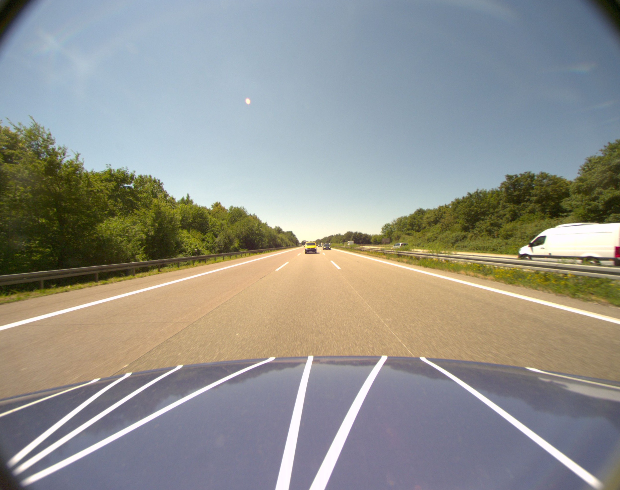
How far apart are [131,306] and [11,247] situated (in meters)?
8.95

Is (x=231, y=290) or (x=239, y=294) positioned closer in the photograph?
(x=239, y=294)

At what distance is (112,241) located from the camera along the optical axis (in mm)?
14272

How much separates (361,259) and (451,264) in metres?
8.93

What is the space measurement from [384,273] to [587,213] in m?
32.3

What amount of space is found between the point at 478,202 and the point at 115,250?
57339 millimetres

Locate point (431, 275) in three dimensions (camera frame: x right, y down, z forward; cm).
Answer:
(572, 134, 1036)

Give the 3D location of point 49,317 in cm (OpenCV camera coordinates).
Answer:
(-653, 174, 542)

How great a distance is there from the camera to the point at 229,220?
54020mm

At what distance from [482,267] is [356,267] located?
6.39 m

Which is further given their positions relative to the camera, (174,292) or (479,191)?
(479,191)

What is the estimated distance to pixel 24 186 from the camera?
35.3 ft

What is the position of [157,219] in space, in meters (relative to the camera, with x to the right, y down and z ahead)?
(-13.54, -2.46, 19.16)

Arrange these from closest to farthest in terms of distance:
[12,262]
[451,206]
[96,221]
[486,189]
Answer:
[12,262] < [96,221] < [486,189] < [451,206]

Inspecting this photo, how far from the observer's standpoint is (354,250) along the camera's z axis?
127ft

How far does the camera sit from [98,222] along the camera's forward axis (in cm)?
1314

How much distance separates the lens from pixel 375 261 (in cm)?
1820

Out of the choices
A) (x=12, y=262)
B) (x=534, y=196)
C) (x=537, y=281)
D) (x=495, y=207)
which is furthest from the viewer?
(x=495, y=207)

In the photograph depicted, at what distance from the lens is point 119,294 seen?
25.9ft

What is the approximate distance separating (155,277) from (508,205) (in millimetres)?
52917

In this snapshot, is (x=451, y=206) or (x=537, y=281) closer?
(x=537, y=281)

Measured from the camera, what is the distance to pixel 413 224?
76.3m

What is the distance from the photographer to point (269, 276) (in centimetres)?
1141
